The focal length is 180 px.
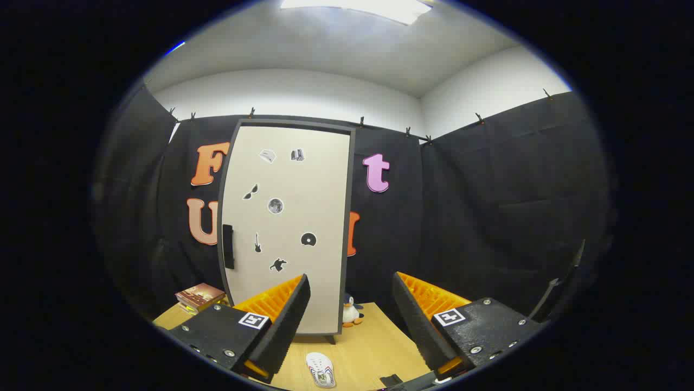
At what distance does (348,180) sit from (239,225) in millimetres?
343

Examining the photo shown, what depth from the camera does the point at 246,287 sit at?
1.301 feet

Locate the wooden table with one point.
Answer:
(379, 336)

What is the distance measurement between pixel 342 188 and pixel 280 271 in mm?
321

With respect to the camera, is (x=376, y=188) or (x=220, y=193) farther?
(x=376, y=188)

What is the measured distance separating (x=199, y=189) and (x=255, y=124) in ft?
2.633

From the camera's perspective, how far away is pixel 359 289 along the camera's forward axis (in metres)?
1.090

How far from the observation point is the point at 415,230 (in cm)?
123.4

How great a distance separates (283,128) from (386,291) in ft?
4.207

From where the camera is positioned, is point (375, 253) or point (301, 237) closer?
point (301, 237)

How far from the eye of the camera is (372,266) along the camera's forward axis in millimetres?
1131

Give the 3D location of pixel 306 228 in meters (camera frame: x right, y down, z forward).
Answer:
(-0.122, 0.079, 0.464)

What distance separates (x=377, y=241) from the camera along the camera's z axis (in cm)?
115.9

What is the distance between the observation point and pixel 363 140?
1.230 m

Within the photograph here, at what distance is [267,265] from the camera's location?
42.5cm

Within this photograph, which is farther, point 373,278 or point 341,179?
point 373,278

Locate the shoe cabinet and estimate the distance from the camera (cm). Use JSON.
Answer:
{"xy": [287, 227], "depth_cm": 45.0}

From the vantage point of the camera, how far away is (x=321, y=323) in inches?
17.90

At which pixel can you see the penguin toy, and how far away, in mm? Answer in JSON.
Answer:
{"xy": [352, 313], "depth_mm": 647}

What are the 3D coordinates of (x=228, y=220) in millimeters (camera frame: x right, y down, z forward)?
(-336, 55, 401)
